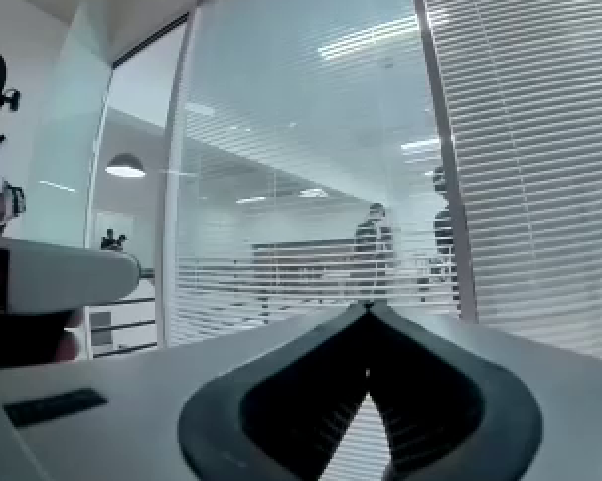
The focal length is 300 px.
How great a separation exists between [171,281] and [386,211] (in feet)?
2.745

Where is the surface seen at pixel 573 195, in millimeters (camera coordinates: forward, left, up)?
(453, -542, 57)

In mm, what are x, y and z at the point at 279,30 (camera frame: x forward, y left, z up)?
(890, 106, 717)

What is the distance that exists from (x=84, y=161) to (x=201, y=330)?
155.6 centimetres

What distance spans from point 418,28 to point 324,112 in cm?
35.4

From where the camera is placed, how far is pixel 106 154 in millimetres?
1876

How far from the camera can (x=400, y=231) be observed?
2.203ft

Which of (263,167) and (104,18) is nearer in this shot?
(263,167)

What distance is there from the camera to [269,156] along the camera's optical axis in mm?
888

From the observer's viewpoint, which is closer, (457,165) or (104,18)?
(457,165)

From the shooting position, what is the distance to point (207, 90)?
1077mm

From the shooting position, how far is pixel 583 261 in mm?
451

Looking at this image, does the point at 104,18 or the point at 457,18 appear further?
the point at 104,18

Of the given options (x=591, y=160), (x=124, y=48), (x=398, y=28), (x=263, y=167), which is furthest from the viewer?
(x=124, y=48)

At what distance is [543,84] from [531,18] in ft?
0.627

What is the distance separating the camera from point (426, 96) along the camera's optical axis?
0.620 meters

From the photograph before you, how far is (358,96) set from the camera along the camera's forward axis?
2.371 ft

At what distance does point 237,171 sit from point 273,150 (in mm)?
152

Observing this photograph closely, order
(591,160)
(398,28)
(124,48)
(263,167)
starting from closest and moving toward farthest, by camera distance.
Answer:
1. (591,160)
2. (398,28)
3. (263,167)
4. (124,48)

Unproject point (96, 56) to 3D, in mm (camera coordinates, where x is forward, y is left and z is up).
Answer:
(1703, 1500, 1148)

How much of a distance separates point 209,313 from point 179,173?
51.9cm

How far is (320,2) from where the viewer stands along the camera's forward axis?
2.610ft

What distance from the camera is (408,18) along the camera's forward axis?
0.633m
